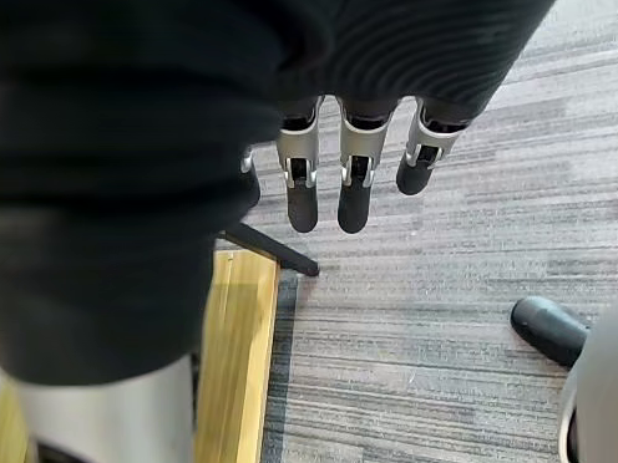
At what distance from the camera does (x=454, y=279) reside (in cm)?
56.3

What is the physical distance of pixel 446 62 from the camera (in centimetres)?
7.5

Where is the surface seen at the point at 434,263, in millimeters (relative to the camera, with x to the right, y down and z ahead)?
(199, 50, 584)

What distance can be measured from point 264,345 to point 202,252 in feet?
1.772

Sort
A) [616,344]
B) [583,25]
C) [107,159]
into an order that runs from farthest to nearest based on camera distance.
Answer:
1. [583,25]
2. [616,344]
3. [107,159]

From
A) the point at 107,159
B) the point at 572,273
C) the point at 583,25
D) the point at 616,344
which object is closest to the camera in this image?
the point at 107,159

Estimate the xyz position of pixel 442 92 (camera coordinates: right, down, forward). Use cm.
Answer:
(3.1, -3.2, 8.6)

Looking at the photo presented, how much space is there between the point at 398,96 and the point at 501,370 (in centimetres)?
53.6

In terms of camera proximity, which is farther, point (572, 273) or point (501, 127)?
point (501, 127)

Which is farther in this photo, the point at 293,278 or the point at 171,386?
the point at 293,278

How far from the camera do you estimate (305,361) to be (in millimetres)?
638

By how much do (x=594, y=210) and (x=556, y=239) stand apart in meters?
0.063

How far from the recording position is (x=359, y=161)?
0.140 metres

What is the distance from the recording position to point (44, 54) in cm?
4.0

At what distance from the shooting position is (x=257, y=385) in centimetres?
55.5

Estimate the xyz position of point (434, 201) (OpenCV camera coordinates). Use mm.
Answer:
(207, -50, 610)

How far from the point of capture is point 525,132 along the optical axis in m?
0.573

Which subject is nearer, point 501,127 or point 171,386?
point 171,386

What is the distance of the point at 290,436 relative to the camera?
61.5 cm

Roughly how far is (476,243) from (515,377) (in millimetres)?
197

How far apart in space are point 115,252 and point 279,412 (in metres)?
0.663

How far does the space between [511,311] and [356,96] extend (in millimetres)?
536

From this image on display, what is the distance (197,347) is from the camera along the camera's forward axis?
6.6 cm
